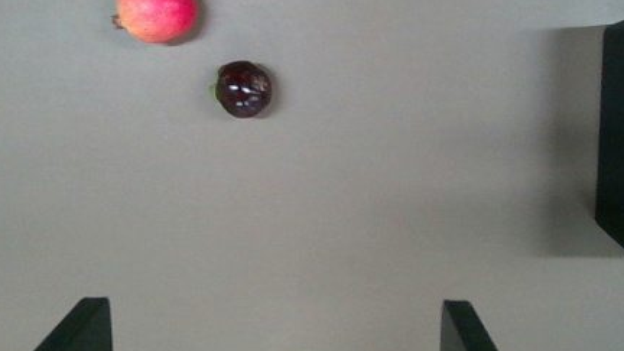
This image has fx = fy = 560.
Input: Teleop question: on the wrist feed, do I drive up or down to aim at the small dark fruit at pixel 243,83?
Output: Up
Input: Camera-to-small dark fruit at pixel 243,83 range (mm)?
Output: About 579 mm
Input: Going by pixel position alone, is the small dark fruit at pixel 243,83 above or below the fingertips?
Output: Above
